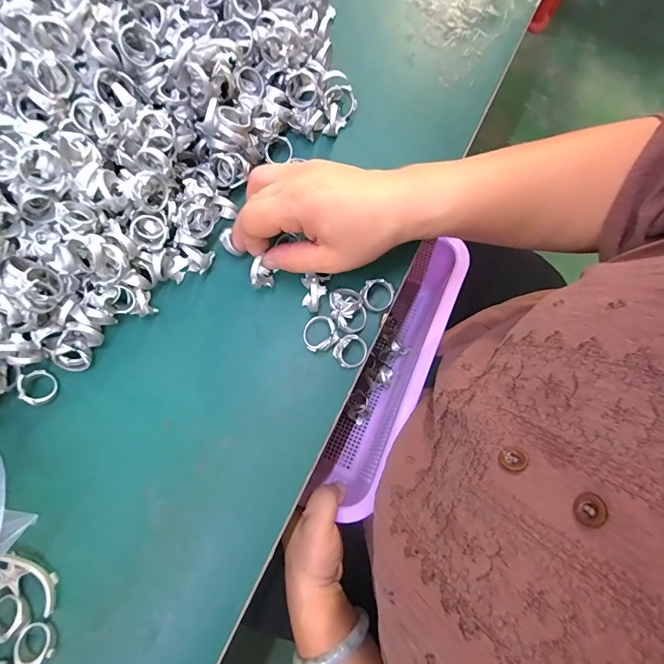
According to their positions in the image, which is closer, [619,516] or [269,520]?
[619,516]

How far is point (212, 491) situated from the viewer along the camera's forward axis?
272 millimetres

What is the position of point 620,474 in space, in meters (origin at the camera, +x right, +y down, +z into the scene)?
(0.114, 0.057, 0.158)

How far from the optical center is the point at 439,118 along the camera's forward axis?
0.336 meters

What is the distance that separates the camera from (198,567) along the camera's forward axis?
0.259 meters

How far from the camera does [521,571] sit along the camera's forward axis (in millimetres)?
163

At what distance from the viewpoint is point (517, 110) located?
3.791 feet

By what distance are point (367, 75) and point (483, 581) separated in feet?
1.219

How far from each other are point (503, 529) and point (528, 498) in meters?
0.018

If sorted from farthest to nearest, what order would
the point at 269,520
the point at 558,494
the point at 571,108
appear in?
the point at 571,108 > the point at 269,520 > the point at 558,494

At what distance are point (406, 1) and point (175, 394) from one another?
0.394m

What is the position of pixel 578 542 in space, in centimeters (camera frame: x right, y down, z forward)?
(9.9, 8.5, 16.0)

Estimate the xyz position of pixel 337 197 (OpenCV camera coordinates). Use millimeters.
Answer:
(3, -81, 235)

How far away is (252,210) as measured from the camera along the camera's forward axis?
0.792 ft

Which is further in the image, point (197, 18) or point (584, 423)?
point (197, 18)

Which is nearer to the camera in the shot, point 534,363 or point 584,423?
point 584,423

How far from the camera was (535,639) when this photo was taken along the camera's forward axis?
0.148 meters

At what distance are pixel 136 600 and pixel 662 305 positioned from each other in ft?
1.110

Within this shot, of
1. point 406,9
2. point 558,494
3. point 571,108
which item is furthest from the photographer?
point 571,108

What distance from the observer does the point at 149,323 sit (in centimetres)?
29.0

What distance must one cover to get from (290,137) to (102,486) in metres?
0.305

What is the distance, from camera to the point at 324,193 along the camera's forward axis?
234mm

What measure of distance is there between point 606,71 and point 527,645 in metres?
1.598
